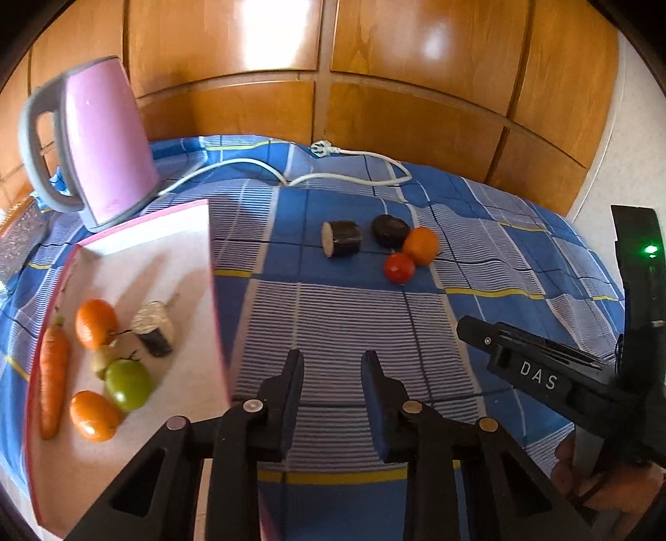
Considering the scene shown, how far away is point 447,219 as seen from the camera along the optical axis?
0.305m

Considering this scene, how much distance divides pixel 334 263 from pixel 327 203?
0.286 ft

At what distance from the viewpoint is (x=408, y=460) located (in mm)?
65

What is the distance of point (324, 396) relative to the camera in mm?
150

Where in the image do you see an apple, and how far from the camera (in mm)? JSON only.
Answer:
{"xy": [127, 383], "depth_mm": 109}

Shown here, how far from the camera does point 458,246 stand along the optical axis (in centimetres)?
27.8

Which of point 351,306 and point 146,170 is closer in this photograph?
point 351,306

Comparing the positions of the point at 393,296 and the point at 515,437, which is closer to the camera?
the point at 515,437

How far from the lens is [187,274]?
0.198 m

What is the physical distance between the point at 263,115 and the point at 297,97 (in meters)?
0.067

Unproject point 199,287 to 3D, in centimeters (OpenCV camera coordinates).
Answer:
(-10.7, -0.2, 19.0)

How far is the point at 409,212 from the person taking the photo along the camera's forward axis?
0.986 feet

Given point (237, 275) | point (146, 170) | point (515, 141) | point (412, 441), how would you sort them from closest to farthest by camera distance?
point (412, 441) < point (237, 275) < point (146, 170) < point (515, 141)

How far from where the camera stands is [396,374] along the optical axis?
0.165 metres

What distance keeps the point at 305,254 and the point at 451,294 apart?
143 mm

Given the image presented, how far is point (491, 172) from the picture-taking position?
440 millimetres

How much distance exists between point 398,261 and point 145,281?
0.756ft

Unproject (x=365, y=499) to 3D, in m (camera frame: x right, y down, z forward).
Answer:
(0.020, 0.117, 0.107)
